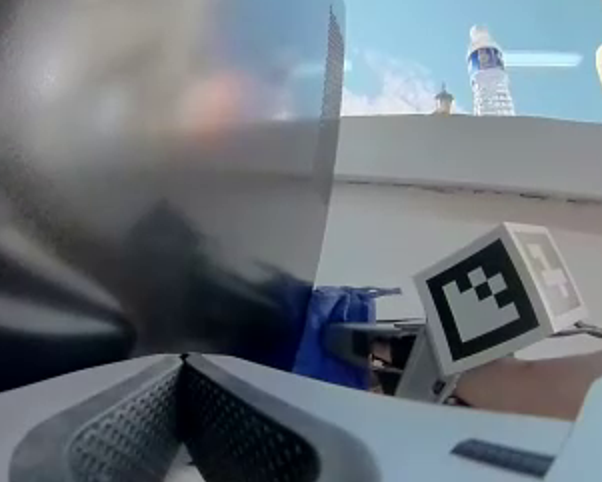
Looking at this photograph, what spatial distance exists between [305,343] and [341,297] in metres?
0.056

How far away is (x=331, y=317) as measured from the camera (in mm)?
293

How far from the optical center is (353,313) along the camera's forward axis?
0.293 meters

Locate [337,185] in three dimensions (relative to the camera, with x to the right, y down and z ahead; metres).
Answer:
(0.057, -0.084, 0.476)

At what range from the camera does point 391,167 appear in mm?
428

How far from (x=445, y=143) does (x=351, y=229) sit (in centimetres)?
17.4

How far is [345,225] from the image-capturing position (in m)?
0.462

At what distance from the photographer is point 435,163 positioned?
1.351 feet

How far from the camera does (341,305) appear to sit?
294 mm

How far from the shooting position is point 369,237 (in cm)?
44.9

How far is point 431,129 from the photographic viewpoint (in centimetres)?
41.6

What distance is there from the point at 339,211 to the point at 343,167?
0.213ft

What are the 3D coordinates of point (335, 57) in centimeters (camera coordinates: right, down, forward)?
(4.3, -17.7, 27.7)

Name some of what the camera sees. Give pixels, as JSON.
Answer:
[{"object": "water bottle", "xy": [489, 71]}]
